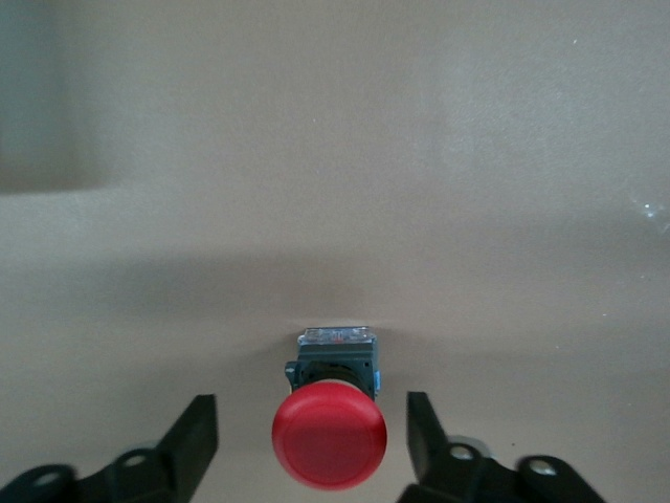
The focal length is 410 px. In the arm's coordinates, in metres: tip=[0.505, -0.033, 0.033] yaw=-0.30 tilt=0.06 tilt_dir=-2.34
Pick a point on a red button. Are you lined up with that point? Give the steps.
Red button: pixel (329, 429)
Where the gripper would land: (312, 409)
Error right in the image ~ 0.008 m
Error up in the image ~ 0.009 m (as if seen from straight overhead; perspective puts the point's pixel below the landing spot)
Image right, in the arm's axes = (cos(yaw), sin(yaw)) = (cos(-0.30), sin(-0.30)) = (0.955, -0.296)
Image up, in the arm's axes = (-sin(yaw), cos(yaw)) = (0.296, 0.955)
Move = error right * image right + error up * image up = 0.008 * (0.955, -0.296) + 0.009 * (0.296, 0.955) = (0.010, 0.006) m
New position = tip + move = (0.505, -0.033) + (0.010, 0.006) = (0.515, -0.027) m
Length of the move = sqrt(0.010**2 + 0.006**2) = 0.012 m
Lined up (within 0.02 m)? 0.012 < 0.02, so yes
